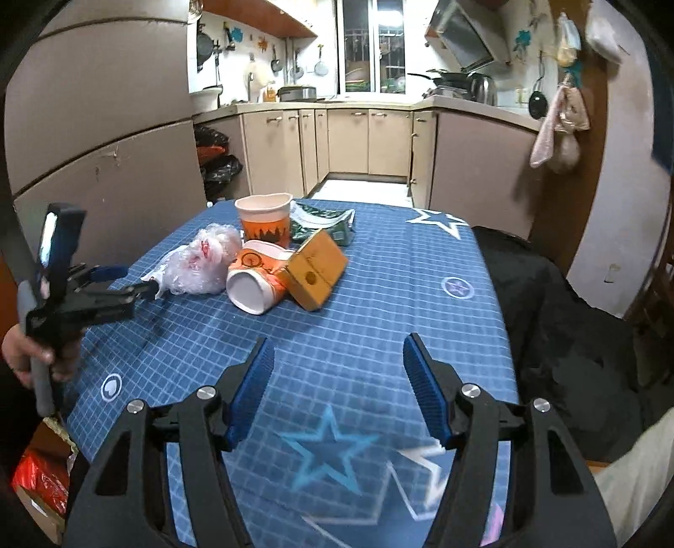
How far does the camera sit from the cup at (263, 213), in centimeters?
29.6
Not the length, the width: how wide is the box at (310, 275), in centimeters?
5.6
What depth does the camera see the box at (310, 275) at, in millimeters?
265
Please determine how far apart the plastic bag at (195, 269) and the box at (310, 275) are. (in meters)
0.137
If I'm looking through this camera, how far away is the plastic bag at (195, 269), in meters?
0.266
